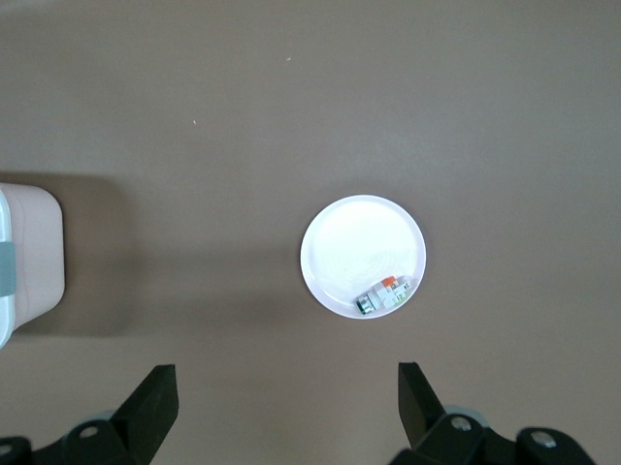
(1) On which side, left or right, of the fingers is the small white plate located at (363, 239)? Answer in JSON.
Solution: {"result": "right"}
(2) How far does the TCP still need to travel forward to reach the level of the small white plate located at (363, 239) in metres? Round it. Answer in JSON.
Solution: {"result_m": 0.40}
